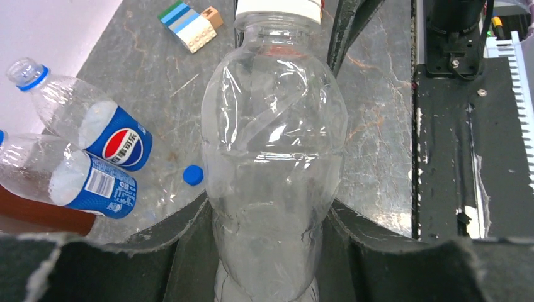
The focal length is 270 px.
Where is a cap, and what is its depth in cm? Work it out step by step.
Location: (193, 173)
Edge pixels: (193, 165), (193, 185)
Apparent span = 185 - 165 = 20 px
Physical span: about 3.1 cm
Distance from the camera = focal length * physical span / apparent span = 270 * 3.1 / 20 = 41.9 cm
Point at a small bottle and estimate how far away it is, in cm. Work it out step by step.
Location: (80, 114)
Edge pixels: (80, 148), (109, 98)
Apparent span = sqrt((109 - 80)^2 + (148 - 98)^2) = 58 px
Physical span: about 6.5 cm
Distance from the camera = focal length * physical span / apparent span = 270 * 6.5 / 58 = 30.3 cm
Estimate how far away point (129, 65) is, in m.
0.587
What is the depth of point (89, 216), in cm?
42.4
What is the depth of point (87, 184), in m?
0.285
